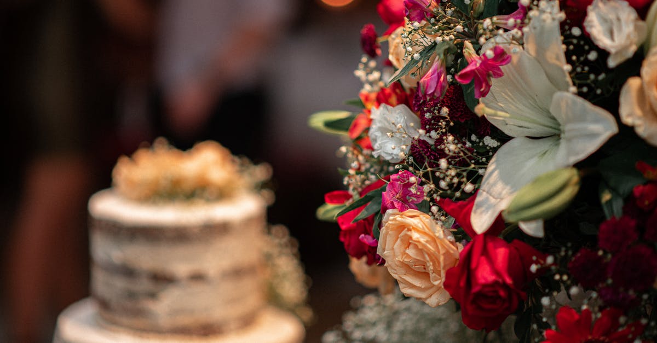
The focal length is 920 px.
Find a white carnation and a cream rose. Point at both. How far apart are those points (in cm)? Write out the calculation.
White carnation: at (393, 131), depth ≈ 72.6 cm
Cream rose: at (418, 254), depth ≈ 66.9 cm
Gap in the image plane ≈ 9.3 cm
Depth gap = 72.6 - 66.9 = 5.7 cm
Distance = √(gap in the image plane² + depth gap²) = √(9.3² + 5.7²) = 10.9 cm
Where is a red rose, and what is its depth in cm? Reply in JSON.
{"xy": [490, 279], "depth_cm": 62.9}
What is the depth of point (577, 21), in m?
0.651
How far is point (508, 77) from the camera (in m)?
0.647
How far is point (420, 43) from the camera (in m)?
0.710
